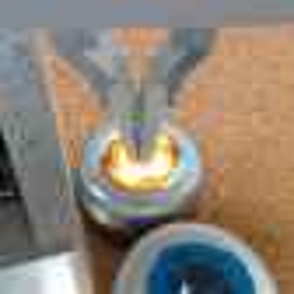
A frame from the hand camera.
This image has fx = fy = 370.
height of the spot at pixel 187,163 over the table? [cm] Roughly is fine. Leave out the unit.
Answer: 4
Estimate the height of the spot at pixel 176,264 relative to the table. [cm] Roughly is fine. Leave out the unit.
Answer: 5
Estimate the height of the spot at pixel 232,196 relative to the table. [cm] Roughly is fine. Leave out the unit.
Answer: 0
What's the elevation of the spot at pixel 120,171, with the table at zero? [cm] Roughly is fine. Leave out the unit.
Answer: 4
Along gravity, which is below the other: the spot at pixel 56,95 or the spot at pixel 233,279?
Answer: spot at pixel 56,95
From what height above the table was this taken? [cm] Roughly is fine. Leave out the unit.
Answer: 18
